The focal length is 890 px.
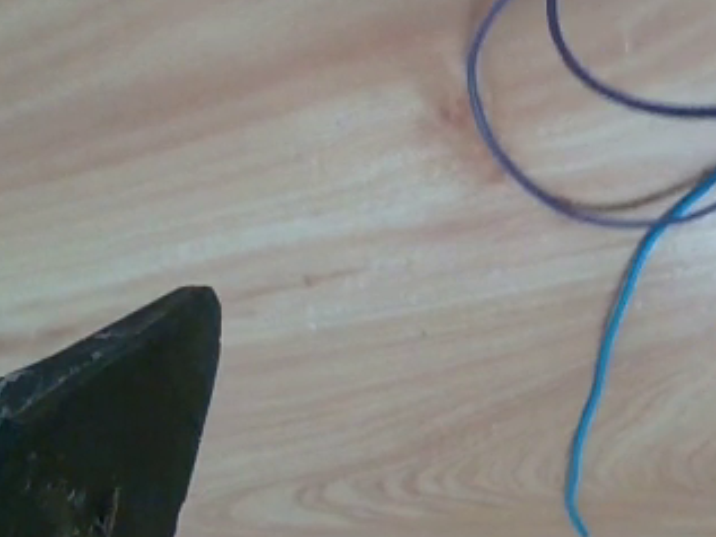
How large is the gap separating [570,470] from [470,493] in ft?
0.11

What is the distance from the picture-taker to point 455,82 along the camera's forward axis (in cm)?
20.7

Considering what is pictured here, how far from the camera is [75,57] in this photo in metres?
0.23

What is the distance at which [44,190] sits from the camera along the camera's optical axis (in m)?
0.26

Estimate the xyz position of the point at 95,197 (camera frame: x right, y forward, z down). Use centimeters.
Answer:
(-7.3, 25.8, -2.0)

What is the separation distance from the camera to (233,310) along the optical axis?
26.7cm

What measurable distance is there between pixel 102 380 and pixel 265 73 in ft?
0.41

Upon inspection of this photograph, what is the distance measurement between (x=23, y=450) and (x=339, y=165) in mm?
146

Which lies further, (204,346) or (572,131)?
(572,131)

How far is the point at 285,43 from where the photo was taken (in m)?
0.21

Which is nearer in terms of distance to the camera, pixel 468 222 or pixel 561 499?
pixel 468 222

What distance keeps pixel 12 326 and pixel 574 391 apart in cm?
17.8

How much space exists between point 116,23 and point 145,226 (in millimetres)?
60

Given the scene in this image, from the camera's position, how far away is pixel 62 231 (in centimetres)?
26.9

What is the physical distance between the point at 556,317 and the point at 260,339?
89 millimetres

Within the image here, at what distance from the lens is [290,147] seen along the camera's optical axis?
0.23m

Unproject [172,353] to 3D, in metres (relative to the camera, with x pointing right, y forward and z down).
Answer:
(-0.027, 0.136, 0.012)

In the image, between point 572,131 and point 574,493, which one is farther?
point 574,493

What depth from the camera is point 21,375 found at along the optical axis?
11.2 centimetres

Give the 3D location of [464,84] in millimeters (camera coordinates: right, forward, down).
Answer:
(25, 207, -44)

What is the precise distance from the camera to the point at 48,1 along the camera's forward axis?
226mm

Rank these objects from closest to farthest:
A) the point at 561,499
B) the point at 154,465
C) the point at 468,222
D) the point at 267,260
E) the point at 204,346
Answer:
the point at 154,465, the point at 204,346, the point at 468,222, the point at 267,260, the point at 561,499

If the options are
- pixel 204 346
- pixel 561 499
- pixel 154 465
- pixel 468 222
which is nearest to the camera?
pixel 154 465
